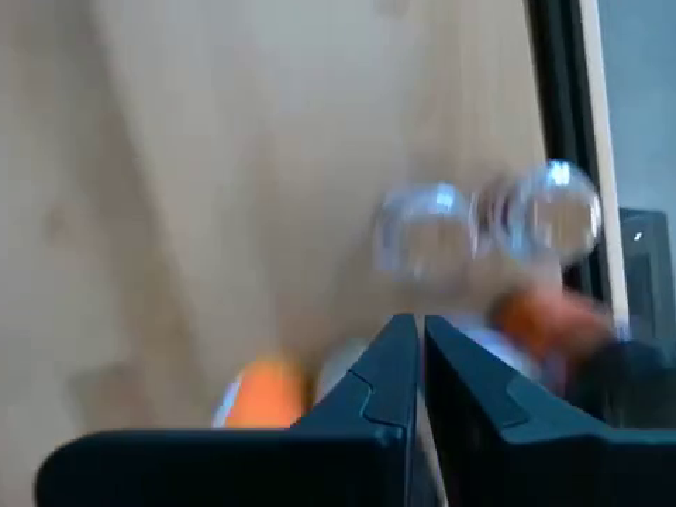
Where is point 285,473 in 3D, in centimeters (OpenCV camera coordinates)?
(-0.4, 1.7, 3.5)

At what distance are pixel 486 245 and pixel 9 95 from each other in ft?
0.878

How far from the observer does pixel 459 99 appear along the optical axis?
22.0 centimetres

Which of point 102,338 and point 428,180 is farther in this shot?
point 102,338

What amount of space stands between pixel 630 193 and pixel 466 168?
3.534ft

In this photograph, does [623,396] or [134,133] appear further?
[134,133]

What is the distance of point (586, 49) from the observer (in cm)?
24.8

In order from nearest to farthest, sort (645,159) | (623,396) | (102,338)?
(623,396), (102,338), (645,159)

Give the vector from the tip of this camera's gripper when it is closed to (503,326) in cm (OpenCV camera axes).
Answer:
(6.2, 1.7, 11.0)

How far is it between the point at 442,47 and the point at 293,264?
12.9 centimetres

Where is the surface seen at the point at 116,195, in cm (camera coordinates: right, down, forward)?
(-12.5, -3.3, 26.9)

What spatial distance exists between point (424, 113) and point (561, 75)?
0.091 meters

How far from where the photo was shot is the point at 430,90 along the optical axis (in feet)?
0.718

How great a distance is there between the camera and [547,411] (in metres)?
0.059

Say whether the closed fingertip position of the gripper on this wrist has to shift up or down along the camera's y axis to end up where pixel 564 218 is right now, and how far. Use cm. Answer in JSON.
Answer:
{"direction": "up", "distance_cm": 3.2}

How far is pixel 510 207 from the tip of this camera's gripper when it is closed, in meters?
0.095

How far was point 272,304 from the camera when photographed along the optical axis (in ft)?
0.771

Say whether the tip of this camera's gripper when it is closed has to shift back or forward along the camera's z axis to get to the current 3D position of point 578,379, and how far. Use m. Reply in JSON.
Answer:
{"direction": "forward", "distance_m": 0.038}

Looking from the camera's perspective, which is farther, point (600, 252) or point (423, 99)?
point (600, 252)

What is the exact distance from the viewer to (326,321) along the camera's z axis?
0.237m

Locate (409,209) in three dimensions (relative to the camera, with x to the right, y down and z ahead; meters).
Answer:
(0.028, -0.017, 0.173)

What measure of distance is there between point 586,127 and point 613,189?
0.046 meters

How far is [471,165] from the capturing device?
8.85 inches

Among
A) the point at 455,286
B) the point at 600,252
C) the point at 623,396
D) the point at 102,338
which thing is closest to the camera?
the point at 623,396

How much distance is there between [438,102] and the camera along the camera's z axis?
8.65 inches

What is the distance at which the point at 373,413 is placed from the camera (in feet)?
0.199

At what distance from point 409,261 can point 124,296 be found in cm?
18.6
